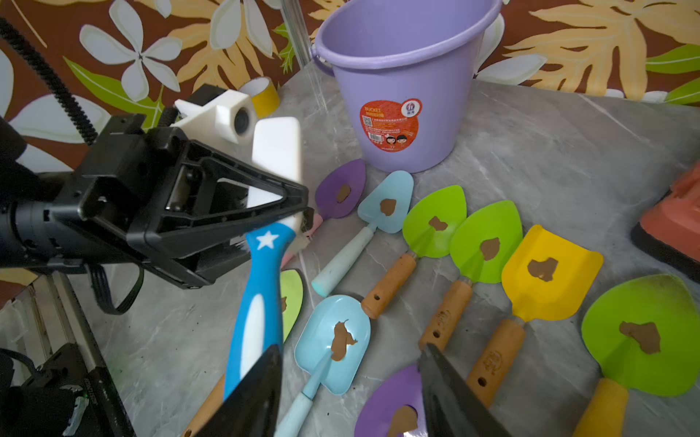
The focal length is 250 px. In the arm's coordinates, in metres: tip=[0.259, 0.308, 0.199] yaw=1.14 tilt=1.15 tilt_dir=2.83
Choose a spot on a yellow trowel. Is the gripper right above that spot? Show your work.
Yellow trowel: at (557, 295)
Spot straight below the gripper: (394, 398)
Gap right in the picture ≈ 0.171 m
Gap up in the picture ≈ 0.079 m
Picture right, in the arm's axes = (cos(yaw), sin(yaw)) = (cos(1.14), sin(1.14)) = (0.418, 0.909)
Picture up, in the arm's axes = (-sin(yaw), cos(yaw)) = (-0.909, 0.418)
Move = gap right * picture right + gap up * picture up = 0.171 * (0.418, 0.909) + 0.079 * (-0.909, 0.418) = (0.000, 0.188) m
New position = tip + move = (0.259, 0.308) + (0.000, 0.188) = (0.259, 0.496) m
Length of the move = sqrt(0.000^2 + 0.188^2) = 0.188 m
Lined up (within 0.02 m)? 0.188 >= 0.02, so no
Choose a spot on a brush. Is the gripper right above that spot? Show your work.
Brush: at (262, 287)
Spot straight below the gripper: (394, 398)
Gap right in the picture ≈ -0.045 m
Gap up in the picture ≈ 0.030 m
Picture right, in the arm's axes = (cos(yaw), sin(yaw)) = (cos(1.14), sin(1.14)) = (0.418, 0.909)
Picture up, in the arm's axes = (-sin(yaw), cos(yaw)) = (-0.909, 0.418)
Move = gap right * picture right + gap up * picture up = -0.045 * (0.418, 0.909) + 0.030 * (-0.909, 0.418) = (-0.046, -0.028) m
New position = tip + move = (0.259, 0.308) + (-0.046, -0.028) = (0.213, 0.280) m
Length of the move = sqrt((-0.046)^2 + (-0.028)^2) = 0.054 m
Lined up (within 0.02 m)? 0.054 >= 0.02, so no
